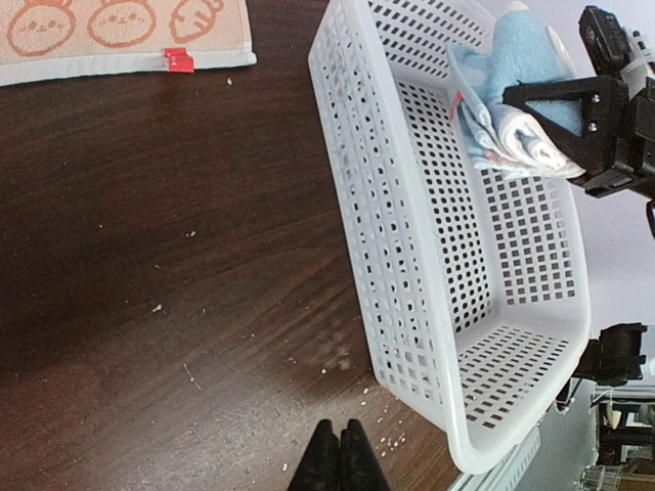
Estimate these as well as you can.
depth at the surface at <277, 362>	8.2 inches
the surface at <224, 274> distance from viewpoint	7.8 inches
the surface at <138, 150> distance from viewpoint	6.9 inches
the surface at <233, 280> distance to camera	7.9 inches
depth reading for the surface at <555, 169>	7.5 inches
depth of the surface at <397, 294>	7.4 inches
